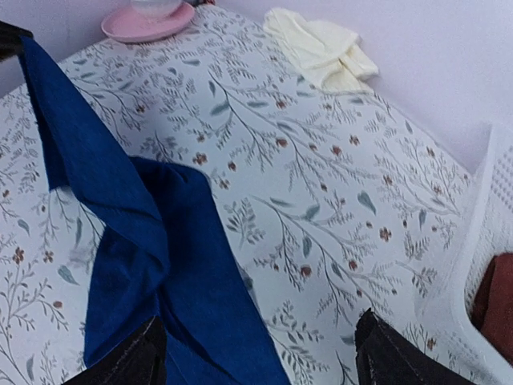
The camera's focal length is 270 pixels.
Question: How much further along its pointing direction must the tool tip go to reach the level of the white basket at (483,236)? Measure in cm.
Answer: approx. 18.3 centimetres

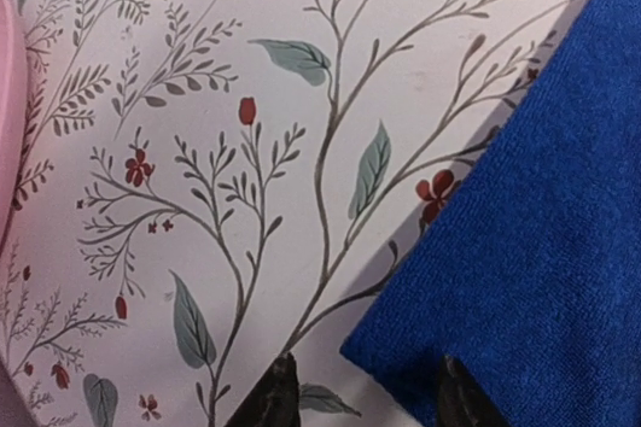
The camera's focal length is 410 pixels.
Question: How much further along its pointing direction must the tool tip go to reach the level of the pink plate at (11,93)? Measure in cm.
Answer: approx. 6.1 centimetres

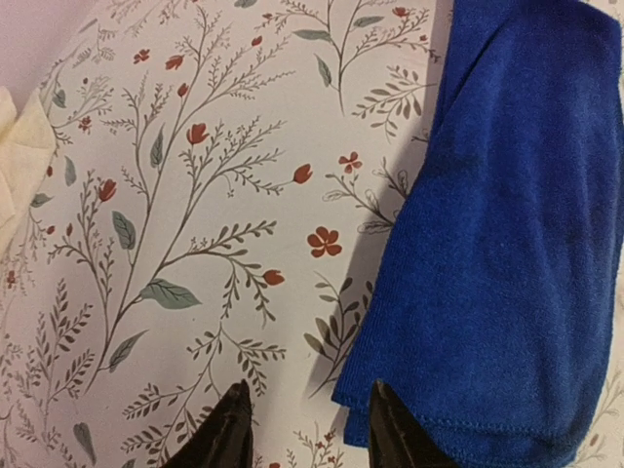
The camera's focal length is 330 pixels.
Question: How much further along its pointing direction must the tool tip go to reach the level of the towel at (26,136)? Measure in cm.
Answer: approx. 16.3 centimetres

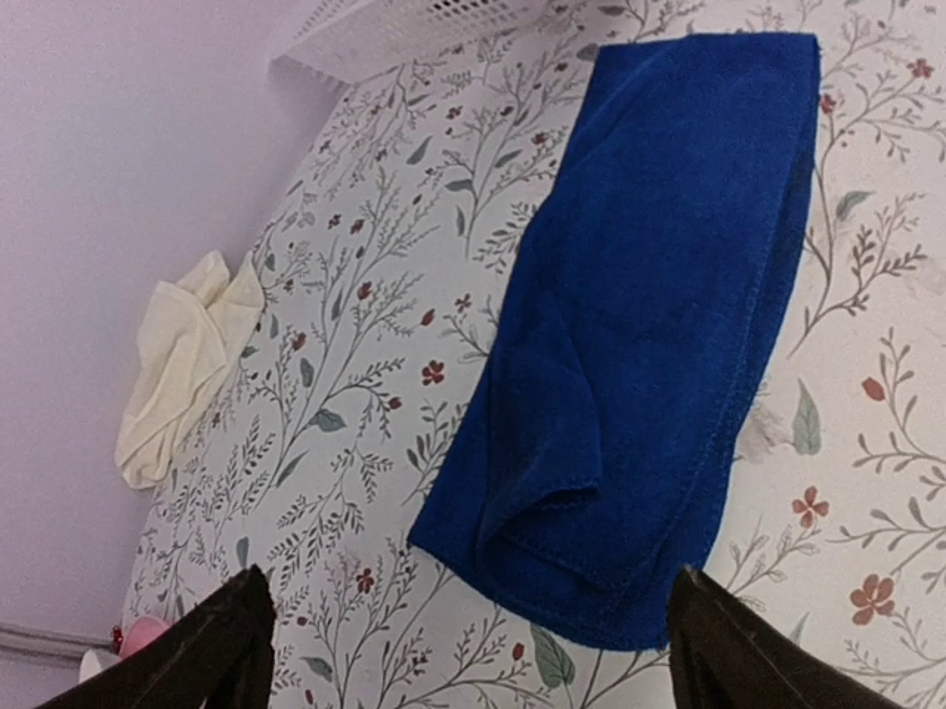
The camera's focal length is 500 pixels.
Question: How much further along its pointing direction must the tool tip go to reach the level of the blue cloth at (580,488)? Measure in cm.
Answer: approx. 9.3 centimetres

